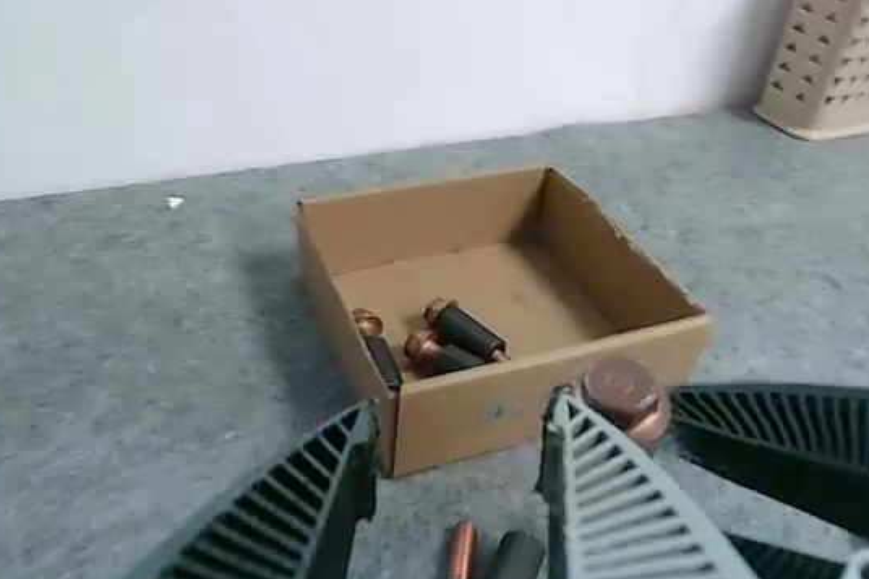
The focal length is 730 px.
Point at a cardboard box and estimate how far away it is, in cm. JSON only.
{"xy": [514, 244], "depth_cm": 45.4}
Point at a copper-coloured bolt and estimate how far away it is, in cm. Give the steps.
Position in the image: (620, 388)
Edge pixels: (592, 367), (668, 427)
Apparent span = √((668 − 592)² + (427 − 367)²) = 97 px
Real span ≈ 1.9 cm
Depth = focal length × real span / apparent span = 730 × 1.9 / 97 = 14.3 cm
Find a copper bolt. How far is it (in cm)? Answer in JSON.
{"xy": [372, 317], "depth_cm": 36.4}
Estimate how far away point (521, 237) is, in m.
0.454
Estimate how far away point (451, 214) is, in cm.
42.2
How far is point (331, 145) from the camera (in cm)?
52.7
